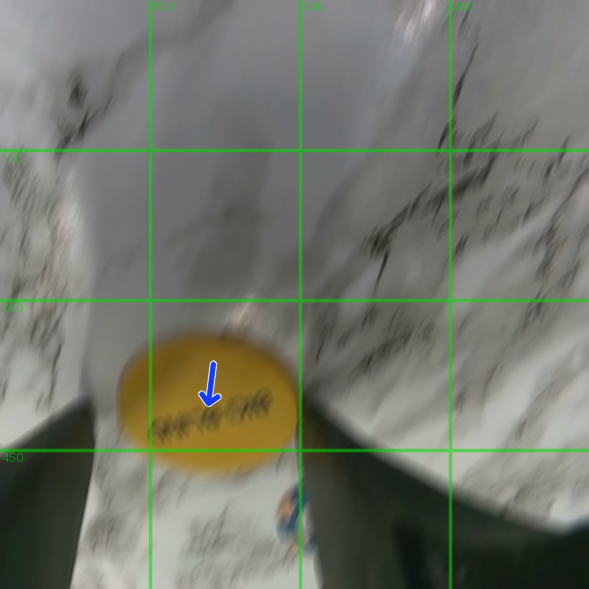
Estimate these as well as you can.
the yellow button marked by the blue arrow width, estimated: 4.6 centimetres
